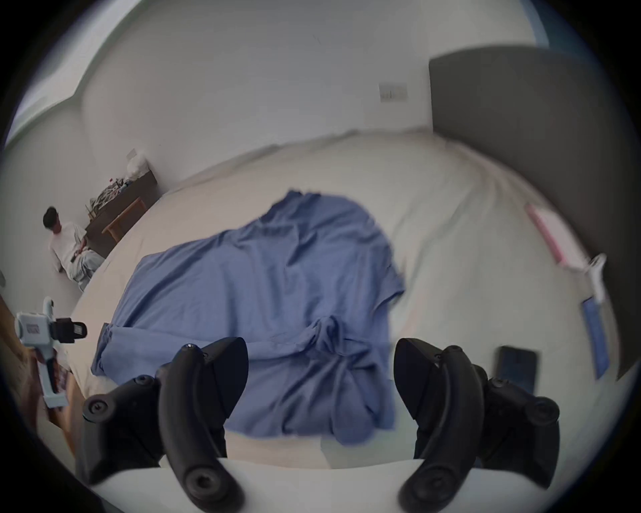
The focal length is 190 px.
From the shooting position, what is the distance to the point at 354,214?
0.351 m

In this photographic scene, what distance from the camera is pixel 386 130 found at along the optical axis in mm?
975

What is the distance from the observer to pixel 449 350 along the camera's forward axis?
0.066m

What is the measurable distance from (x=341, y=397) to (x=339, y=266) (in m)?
0.174

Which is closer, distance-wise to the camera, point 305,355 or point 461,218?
point 305,355

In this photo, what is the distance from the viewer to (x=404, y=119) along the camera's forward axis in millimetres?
923

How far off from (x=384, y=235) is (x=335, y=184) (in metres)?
0.243

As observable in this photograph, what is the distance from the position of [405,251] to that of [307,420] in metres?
0.256

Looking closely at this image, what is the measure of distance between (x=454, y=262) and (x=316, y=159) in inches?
24.50

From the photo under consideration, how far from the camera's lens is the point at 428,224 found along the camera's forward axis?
30.1 cm

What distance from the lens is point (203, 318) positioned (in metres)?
0.249

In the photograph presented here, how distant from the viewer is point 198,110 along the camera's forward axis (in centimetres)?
87.0

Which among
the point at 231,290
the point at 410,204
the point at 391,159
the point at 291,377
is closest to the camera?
the point at 291,377

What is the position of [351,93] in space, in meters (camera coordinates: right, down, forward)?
(0.181, -0.977, 0.844)

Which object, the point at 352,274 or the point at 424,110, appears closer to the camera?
the point at 352,274

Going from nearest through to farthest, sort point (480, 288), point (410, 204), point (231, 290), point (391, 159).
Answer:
point (480, 288) → point (231, 290) → point (410, 204) → point (391, 159)

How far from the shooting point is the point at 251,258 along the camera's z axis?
0.326m

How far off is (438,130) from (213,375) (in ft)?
4.429

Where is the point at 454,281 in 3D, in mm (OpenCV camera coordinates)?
(184, 33, 217)

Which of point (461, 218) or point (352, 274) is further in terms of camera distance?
point (461, 218)

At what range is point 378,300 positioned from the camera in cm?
22.6

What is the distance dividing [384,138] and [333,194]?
2.218ft

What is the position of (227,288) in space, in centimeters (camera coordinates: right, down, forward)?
(-15.1, 5.1, 28.4)
